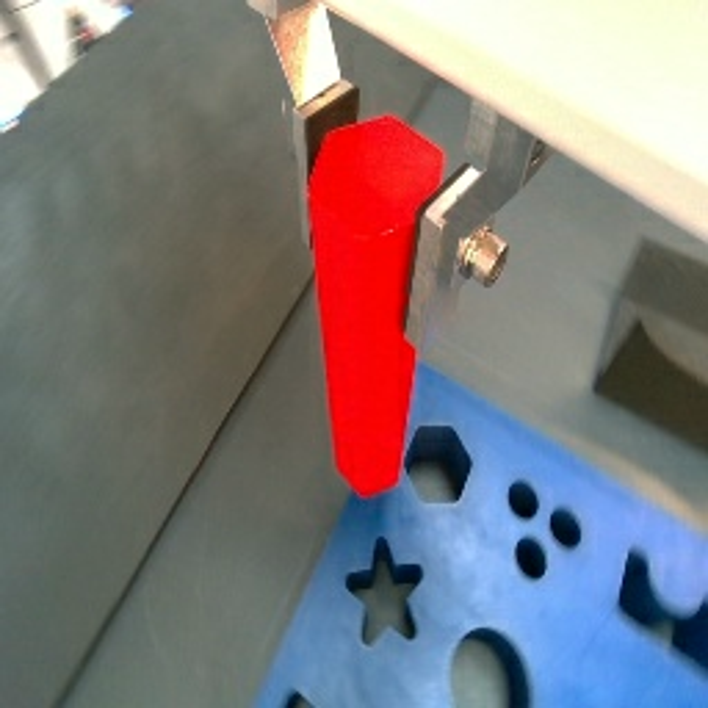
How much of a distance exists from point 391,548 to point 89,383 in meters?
0.220

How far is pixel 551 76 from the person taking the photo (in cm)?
7.0

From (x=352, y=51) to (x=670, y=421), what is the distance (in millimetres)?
383

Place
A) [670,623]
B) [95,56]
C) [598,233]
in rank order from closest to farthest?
[670,623] < [95,56] < [598,233]

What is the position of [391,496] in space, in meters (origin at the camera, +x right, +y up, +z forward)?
(0.029, -0.067, 0.278)

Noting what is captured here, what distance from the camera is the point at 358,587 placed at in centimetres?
29.2

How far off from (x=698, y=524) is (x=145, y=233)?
428 millimetres

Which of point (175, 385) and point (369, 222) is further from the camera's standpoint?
point (175, 385)

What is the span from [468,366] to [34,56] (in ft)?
1.443

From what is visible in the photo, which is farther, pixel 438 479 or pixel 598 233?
pixel 598 233

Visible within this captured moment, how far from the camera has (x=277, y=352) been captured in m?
0.386

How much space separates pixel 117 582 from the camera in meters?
0.306

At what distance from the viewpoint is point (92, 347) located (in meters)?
0.298

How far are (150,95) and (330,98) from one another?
249 mm

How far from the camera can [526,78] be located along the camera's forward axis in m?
0.072

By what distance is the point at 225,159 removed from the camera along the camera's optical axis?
35.7 cm

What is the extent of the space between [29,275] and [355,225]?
261 millimetres

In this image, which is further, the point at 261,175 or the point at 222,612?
the point at 261,175

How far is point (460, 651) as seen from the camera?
281 millimetres

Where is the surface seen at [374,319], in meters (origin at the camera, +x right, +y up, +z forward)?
(0.009, 0.009, 0.139)

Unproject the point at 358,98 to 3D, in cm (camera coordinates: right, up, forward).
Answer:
(0.4, 6.3, 14.1)

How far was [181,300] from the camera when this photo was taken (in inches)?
13.17

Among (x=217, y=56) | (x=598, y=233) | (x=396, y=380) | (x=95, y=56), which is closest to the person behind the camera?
(x=396, y=380)
